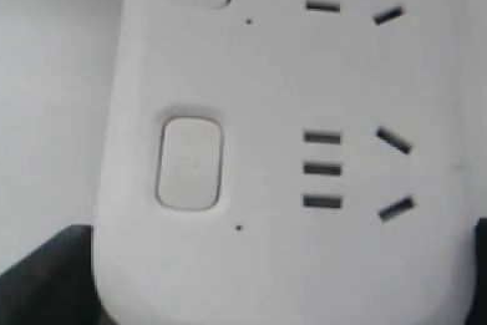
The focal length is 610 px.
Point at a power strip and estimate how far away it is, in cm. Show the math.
Location: (284, 212)
Endpoints: (111, 106), (456, 106)
Apparent size = 456 - 111 = 345 px
True size ≈ 6.9 cm
Distance from the camera = focal length * true size / apparent size = 610 * 6.9 / 345 = 12.2 cm
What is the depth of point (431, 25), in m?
0.13
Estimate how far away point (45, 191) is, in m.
0.14
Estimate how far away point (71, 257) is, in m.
0.11
